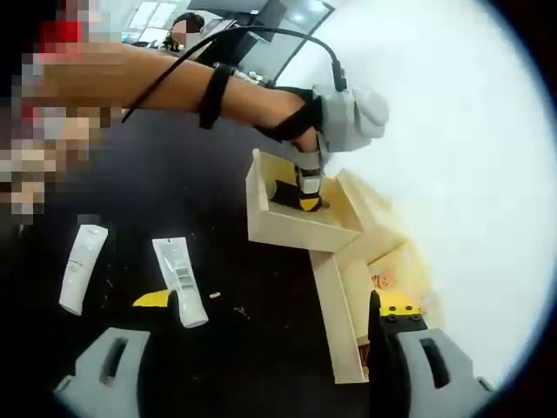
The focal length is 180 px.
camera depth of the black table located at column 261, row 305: 0.218 m
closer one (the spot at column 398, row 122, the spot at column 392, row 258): the spot at column 392, row 258
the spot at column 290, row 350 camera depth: 0.189 m
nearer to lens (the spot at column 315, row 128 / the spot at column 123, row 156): the spot at column 315, row 128
